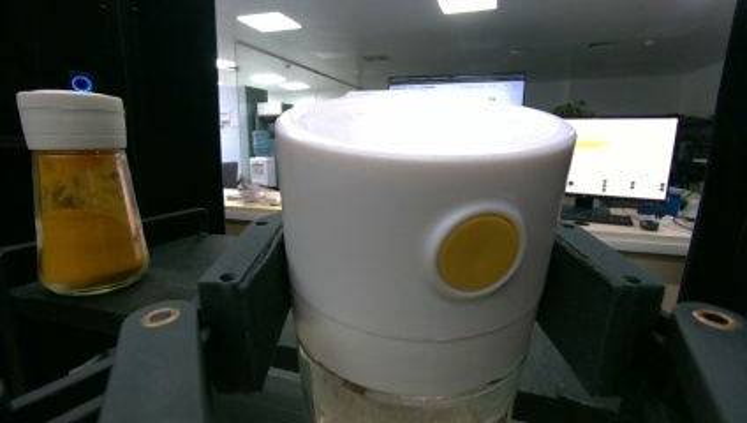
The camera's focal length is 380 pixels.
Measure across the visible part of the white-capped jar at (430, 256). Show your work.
True span ≈ 4.9 cm
Edge pixels: (288, 256), (548, 256)
Span in pixels = 548 - 288 = 260 px
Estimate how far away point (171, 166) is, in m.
1.29
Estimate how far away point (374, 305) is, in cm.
6.5
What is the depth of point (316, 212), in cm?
6.4
